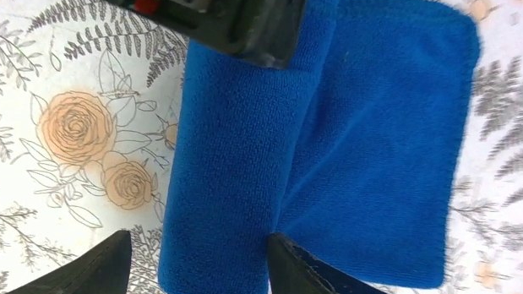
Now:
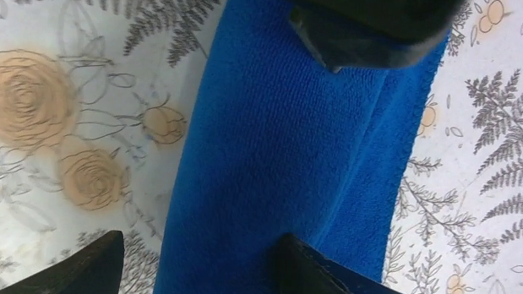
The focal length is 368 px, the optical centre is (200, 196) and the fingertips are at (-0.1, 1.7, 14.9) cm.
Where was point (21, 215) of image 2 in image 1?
[77, 216]
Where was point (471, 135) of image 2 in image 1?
[474, 123]
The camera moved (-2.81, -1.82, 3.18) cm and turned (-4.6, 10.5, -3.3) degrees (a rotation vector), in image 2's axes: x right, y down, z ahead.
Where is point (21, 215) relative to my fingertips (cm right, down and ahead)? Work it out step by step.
Same point in image 1: (77, 216)
Lens distortion: small
With the camera's turn undone = (77, 216) rotated by (4.6, -10.5, 3.3) degrees = (-4, 177)
Parallax in y = 177 − 215 = -38 px
Pixels from centre = 177 − 196 = -19 px
Depth = (focal length × move down − pixels from centre × move ahead) ÷ parallax = (368 × (-1.82) − (-19) × 3.18) ÷ (-38) = (-669.76 − (-60.42)) ÷ (-38) = -609.34 ÷ (-38) = 16.0 cm
Right of the camera = (x − centre x) × depth ÷ focal length = (21 − 200) × 16.0 ÷ 368 = -7.8 cm
Down from the camera = (y − centre y) × depth ÷ focal length = (215 − 196) × 16.0 ÷ 368 = 0.8 cm
Offset = (right, down, depth) − fingertips = (-7.8, 0.8, 16.0) − (-0.1, 1.7, 14.9) = (-7.7, -0.9, 1.1) cm
Between the fingers? no
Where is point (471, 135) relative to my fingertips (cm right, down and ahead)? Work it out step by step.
Same point in image 1: (474, 123)
Lens distortion: small
With the camera's turn undone = (474, 123) rotated by (4.6, -10.5, 3.3) degrees = (388, 114)
Parallax in x = 388 − 471 = -83 px
Pixels from centre = 388 − 200 = 188 px
Depth = (focal length × move right − pixels from centre × move ahead) ÷ parallax = (368 × (-2.81) − 188 × 3.18) ÷ (-83) = (-1034.08 − 597.84) ÷ (-83) = -1631.92 ÷ (-83) = 19.7 cm
Right of the camera ≈ 14.7 cm
Down from the camera ≈ -3.3 cm
Offset = (right, down, depth) − fingertips = (14.7, -3.3, 19.7) − (-0.1, 1.7, 14.9) = (14.8, -5.0, 4.8) cm
Between the fingers? no
